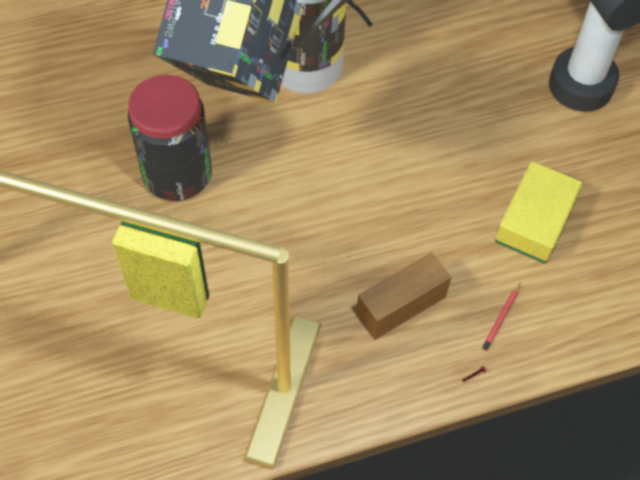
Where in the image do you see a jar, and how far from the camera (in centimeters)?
(170, 137), 105.7 centimeters

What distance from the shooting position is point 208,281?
43.91 inches

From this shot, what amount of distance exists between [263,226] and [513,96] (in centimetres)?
34.5

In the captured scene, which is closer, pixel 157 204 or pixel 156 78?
pixel 156 78

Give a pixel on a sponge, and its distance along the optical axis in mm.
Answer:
(538,212), 1119 mm

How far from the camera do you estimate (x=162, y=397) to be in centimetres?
105.0

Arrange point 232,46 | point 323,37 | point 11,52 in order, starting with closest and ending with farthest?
point 232,46, point 323,37, point 11,52

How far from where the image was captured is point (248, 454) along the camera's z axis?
1.01 meters

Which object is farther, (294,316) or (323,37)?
(323,37)

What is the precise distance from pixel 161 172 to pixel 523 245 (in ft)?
1.30

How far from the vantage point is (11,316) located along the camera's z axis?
1.09m

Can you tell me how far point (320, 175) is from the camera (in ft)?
3.88

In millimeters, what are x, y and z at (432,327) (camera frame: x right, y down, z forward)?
(118, 92, 1094)

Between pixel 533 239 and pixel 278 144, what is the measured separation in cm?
31.2

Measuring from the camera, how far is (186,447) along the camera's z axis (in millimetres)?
1026

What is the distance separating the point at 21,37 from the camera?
50.15 inches

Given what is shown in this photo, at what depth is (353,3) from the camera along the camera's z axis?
1.30m

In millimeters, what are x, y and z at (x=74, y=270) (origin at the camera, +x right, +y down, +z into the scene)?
(-264, 33, 1119)

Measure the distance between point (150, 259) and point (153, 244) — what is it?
13 millimetres
